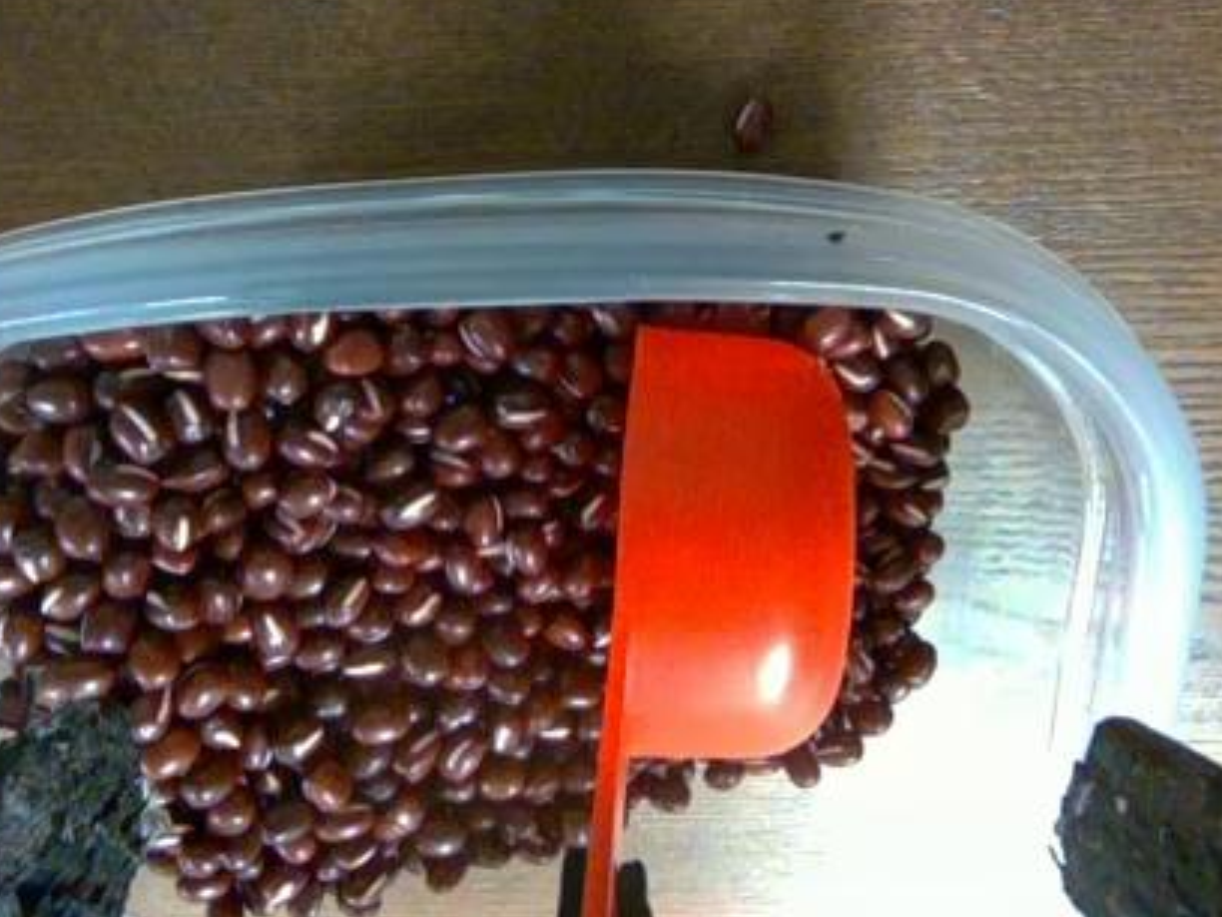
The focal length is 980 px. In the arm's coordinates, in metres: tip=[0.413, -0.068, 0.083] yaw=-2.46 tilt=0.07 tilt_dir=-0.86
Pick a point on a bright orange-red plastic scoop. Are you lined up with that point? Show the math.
Bright orange-red plastic scoop: pixel (735, 474)
Spot straight below the gripper: (617, 649)
Error right in the image ≈ 0.013 m
Error up in the image ≈ 0.018 m
Image right, in the arm's axes = (cos(yaw), sin(yaw)) = (cos(-2.46), sin(-2.46)) = (-0.777, -0.630)
Image up, in the arm's axes = (-sin(yaw), cos(yaw)) = (0.630, -0.777)
Move = error right · image right + error up · image up = 0.013 · (-0.777, -0.630) + 0.018 · (0.630, -0.777) = (0.001, -0.022) m
Goal = tip + move = (0.413, -0.068) + (0.001, -0.022) = (0.414, -0.090) m
Distance to move = √(0.001² + (-0.022)²) = 0.022 m
Lined up (within 0.02 m)? 0.022 ≥ 0.02, so no
